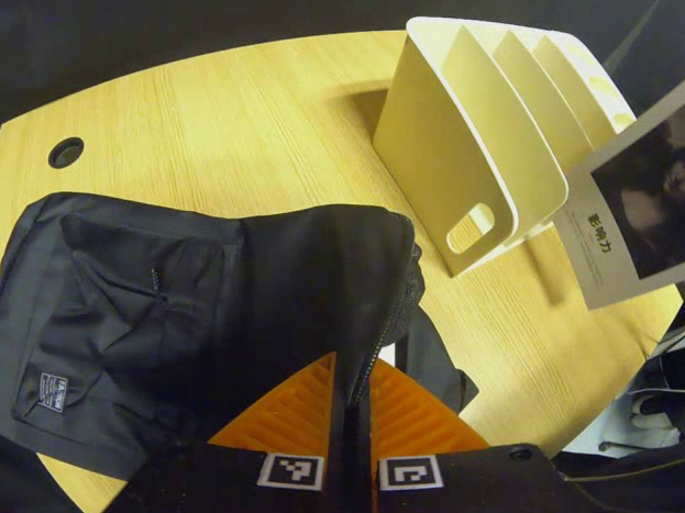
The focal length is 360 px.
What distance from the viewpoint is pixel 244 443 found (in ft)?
0.262

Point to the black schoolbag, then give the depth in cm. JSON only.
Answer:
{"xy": [157, 315], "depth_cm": 29.3}

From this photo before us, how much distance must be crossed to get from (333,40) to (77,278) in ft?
1.923

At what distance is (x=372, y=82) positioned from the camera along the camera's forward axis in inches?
19.35

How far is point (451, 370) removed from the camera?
1.079 ft

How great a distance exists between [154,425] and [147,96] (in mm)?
490

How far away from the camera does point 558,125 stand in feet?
1.129

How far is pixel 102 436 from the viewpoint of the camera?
0.748ft

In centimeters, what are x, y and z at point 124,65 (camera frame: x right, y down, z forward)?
(-34.1, -32.6, 39.1)

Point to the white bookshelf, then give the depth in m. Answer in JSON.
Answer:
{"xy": [476, 140], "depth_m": 0.264}

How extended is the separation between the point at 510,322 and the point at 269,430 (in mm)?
362

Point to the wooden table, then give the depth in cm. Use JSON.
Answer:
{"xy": [257, 118], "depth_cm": 42.9}

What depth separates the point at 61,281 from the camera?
268mm

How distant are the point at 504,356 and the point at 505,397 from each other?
5.5 cm

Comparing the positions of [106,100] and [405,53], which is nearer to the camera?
[405,53]

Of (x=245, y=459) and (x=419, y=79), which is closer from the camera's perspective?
(x=245, y=459)

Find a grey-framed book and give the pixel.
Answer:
(674, 194)

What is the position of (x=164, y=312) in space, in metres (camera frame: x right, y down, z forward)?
(-0.164, 0.063, 0.295)

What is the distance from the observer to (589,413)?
1.122ft

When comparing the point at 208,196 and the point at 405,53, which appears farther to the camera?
the point at 208,196

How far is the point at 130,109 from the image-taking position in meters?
0.403
